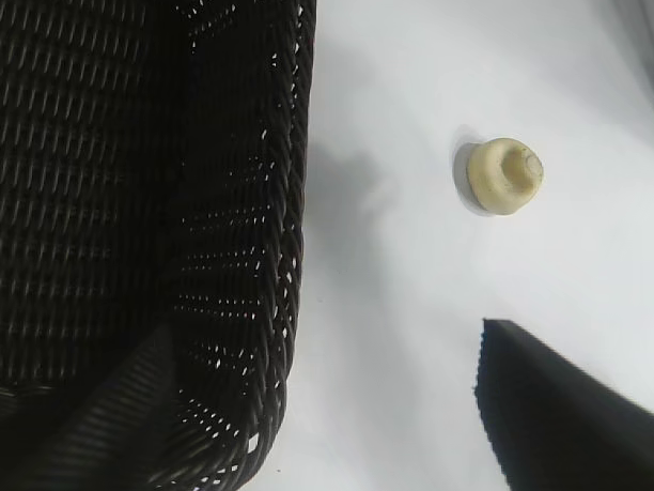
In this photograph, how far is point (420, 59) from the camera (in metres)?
0.548

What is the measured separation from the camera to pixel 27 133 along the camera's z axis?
307mm

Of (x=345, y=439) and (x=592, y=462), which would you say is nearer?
(x=592, y=462)

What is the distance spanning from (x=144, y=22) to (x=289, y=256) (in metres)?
0.204

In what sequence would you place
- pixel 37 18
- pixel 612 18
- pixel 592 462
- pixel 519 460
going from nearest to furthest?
pixel 592 462
pixel 519 460
pixel 37 18
pixel 612 18

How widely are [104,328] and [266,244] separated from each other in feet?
0.375

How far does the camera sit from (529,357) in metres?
0.103

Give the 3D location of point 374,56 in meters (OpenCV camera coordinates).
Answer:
(0.045, -0.178, 0.515)

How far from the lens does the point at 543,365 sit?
0.100 meters

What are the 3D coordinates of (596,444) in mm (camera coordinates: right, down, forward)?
(39, 29, 80)

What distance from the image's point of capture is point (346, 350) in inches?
16.94

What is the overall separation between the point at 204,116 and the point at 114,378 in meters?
0.277

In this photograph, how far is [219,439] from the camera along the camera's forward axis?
0.244 meters

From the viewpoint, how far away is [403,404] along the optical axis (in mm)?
448

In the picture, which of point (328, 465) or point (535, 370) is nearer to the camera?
point (535, 370)

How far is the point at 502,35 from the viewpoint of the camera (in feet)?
2.055

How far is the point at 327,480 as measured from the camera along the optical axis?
39.7 centimetres

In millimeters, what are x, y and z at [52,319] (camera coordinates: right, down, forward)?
(-146, 39, 298)

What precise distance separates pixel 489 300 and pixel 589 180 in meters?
0.245

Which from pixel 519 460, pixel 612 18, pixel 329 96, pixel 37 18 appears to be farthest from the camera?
pixel 612 18

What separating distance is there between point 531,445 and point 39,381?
0.266 metres

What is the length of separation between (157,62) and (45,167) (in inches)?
3.98

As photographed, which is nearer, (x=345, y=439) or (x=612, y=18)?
(x=345, y=439)
